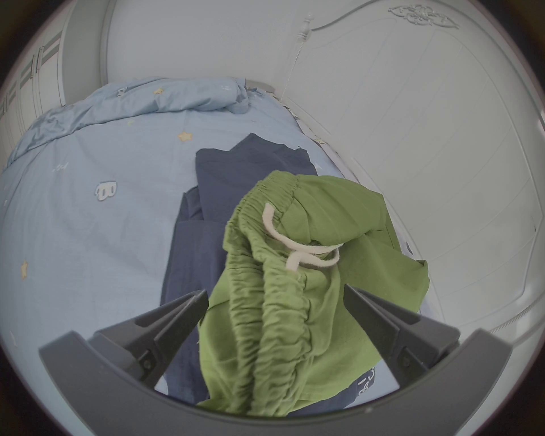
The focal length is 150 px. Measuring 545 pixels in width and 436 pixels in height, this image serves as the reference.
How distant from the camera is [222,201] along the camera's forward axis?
0.624 feet

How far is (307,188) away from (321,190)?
0.049 feet

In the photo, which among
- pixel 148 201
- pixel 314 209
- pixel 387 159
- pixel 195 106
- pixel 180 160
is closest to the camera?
pixel 314 209

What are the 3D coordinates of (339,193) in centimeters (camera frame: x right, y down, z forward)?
(6.8, -2.5, 13.8)

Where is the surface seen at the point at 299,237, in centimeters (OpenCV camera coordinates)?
(2.2, 1.5, 11.3)

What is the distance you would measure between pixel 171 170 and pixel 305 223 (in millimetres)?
234

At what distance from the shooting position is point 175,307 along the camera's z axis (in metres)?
0.060

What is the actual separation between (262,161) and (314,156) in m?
0.179

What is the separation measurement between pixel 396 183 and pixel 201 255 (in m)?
0.402

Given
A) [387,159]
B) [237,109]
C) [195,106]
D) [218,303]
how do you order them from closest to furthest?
[218,303] < [387,159] < [195,106] < [237,109]

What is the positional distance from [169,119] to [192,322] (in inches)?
18.63

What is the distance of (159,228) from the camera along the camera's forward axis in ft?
0.520

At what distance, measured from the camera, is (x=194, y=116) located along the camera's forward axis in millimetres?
344

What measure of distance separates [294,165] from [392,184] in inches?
9.46

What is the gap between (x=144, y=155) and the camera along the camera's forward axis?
0.213 meters

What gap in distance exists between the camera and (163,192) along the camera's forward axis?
7.35 inches

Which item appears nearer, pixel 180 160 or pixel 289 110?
pixel 180 160

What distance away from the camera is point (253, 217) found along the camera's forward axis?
11.0 centimetres

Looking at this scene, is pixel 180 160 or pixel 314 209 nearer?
pixel 314 209

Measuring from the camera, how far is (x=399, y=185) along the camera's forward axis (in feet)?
0.870

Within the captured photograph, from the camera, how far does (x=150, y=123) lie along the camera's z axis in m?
0.280

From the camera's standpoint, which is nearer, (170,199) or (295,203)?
(295,203)

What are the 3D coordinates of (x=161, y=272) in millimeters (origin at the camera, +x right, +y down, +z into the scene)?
(-120, 60, 133)
